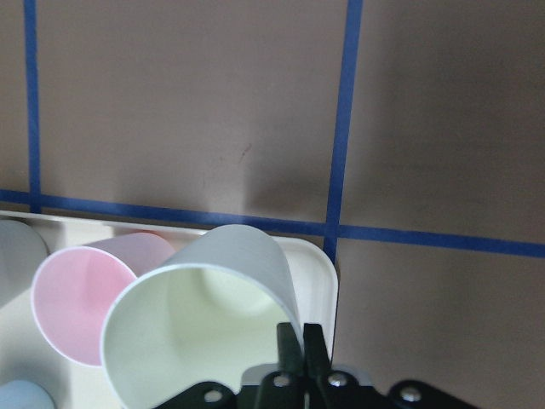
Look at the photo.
What's the 3D distance point x=191, y=114 to point x=245, y=208?
A) 8 cm
B) 4 cm
-> A
Compute the depth of point x=191, y=114 in camera coordinates.
A) 29 cm
B) 15 cm
C) 41 cm
D) 21 cm
-> A
Give the depth of point x=65, y=302 relative to the camera.
A) 16 cm
B) 26 cm
C) 10 cm
-> B
how far apart point x=254, y=292 and point x=423, y=59
A) 19 cm
B) 9 cm
C) 4 cm
-> A
